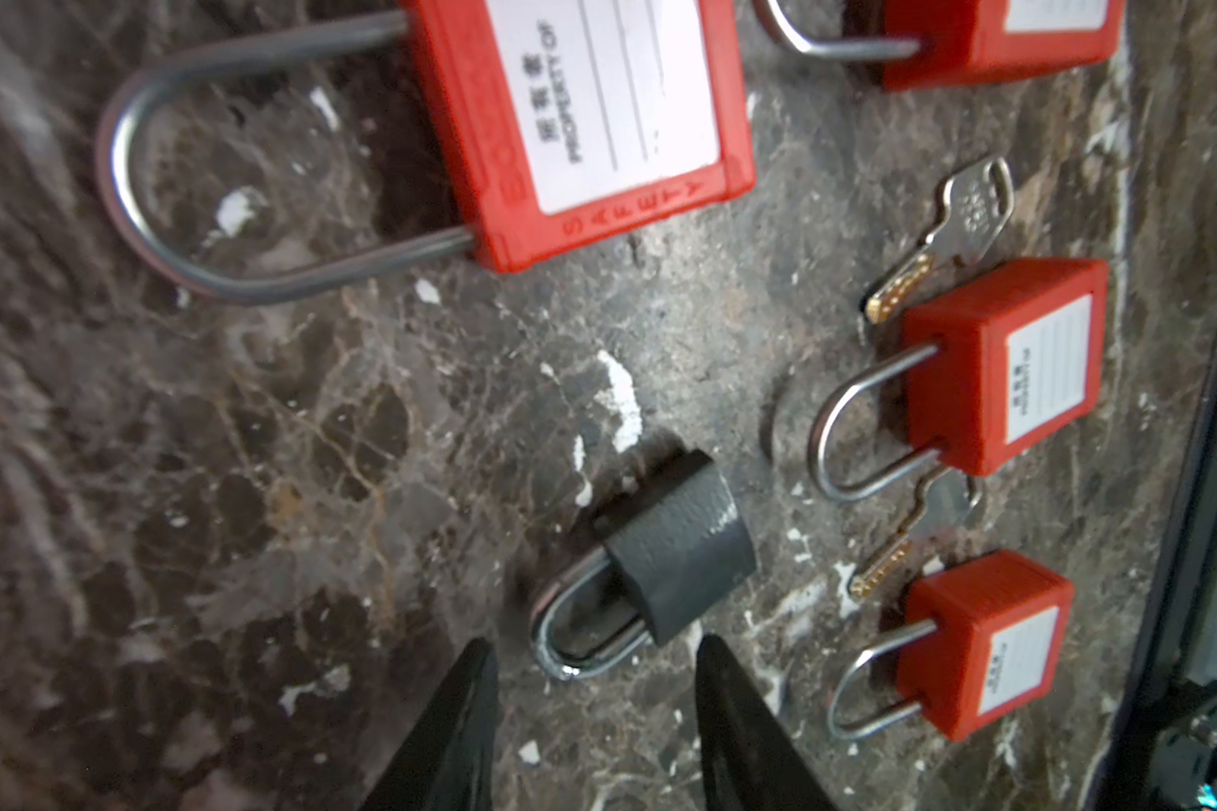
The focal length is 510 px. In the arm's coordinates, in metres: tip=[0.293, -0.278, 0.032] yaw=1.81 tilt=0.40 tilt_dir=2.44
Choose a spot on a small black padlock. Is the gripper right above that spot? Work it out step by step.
Small black padlock: pixel (675, 548)
Going straight down, the gripper lands at: (568, 622)
Error right in the image ≈ 0.020 m
Error up in the image ≈ 0.015 m
Image right, in the arm's axes = (cos(yaw), sin(yaw)) = (cos(1.81), sin(1.81)) = (-0.237, 0.972)
Image up, in the arm's axes = (-sin(yaw), cos(yaw)) = (-0.972, -0.237)
Move = error right × image right + error up × image up = 0.020 × (-0.237, 0.972) + 0.015 × (-0.972, -0.237) = (-0.019, 0.016) m
New position = tip + move = (0.293, -0.278) + (-0.019, 0.016) = (0.274, -0.262) m
Length of the move = √((-0.019)² + 0.016²) = 0.025 m
Lined up (within 0.02 m)? 0.025 ≥ 0.02, so no
